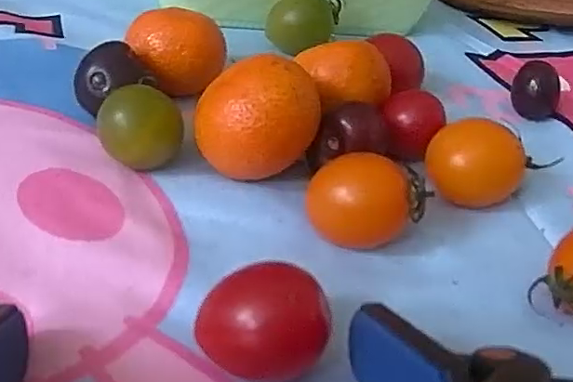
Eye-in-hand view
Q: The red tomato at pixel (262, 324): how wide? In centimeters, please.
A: 3cm.
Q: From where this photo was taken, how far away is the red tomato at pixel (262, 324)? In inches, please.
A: 6in.
